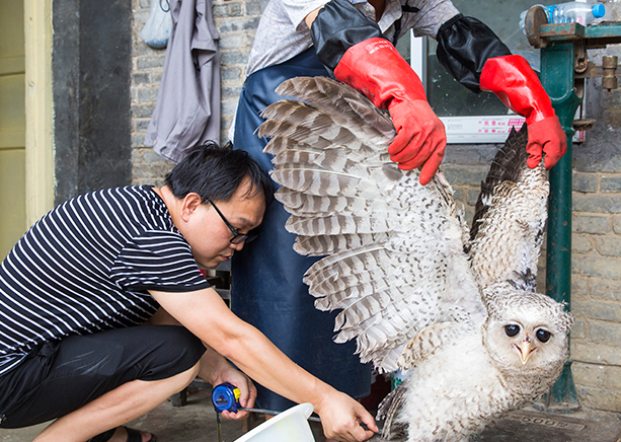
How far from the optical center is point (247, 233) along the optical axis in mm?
2261

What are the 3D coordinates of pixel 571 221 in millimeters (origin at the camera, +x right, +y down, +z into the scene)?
(1043, 2, 2869)

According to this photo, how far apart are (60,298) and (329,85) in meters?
1.10

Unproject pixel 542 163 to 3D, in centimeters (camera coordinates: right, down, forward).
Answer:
(67, -17, 208)

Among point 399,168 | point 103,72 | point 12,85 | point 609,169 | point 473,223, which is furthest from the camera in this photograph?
point 12,85

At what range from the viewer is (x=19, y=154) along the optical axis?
503cm

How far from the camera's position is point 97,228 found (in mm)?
2250

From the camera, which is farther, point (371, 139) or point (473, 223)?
point (473, 223)

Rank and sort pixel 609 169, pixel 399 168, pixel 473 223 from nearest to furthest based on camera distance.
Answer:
1. pixel 399 168
2. pixel 473 223
3. pixel 609 169

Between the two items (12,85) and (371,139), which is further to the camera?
(12,85)

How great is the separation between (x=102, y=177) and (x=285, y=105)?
7.95ft

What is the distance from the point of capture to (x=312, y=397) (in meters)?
2.04

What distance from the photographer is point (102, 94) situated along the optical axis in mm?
4000

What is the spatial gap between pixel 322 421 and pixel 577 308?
148 centimetres

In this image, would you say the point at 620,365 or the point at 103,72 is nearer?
the point at 620,365

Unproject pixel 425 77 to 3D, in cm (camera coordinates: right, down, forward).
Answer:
(55, -68, 339)

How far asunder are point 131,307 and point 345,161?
926 mm

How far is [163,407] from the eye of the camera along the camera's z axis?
324 centimetres

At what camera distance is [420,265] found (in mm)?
1927

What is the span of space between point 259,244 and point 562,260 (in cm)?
112

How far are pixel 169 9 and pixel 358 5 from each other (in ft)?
6.68

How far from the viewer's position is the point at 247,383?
2.46 meters

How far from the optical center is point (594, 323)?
302 centimetres
